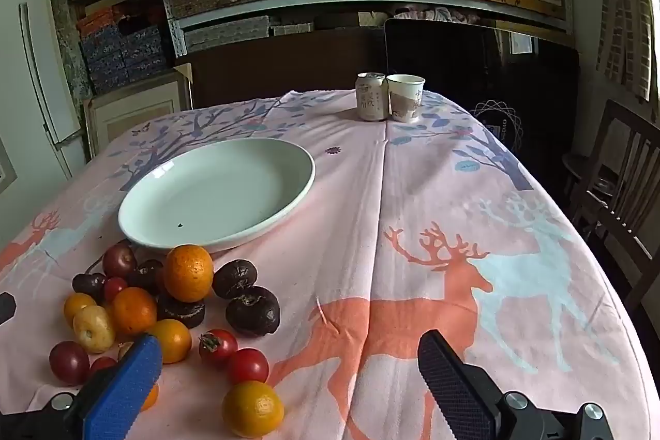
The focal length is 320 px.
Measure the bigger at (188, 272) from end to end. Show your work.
Real size ≈ 4.6 cm
Edge pixels: (188, 245), (188, 302)
Size in the image = 302 - 245 = 57 px
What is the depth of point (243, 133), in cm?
60.8
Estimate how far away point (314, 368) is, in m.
0.213
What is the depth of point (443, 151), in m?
0.429
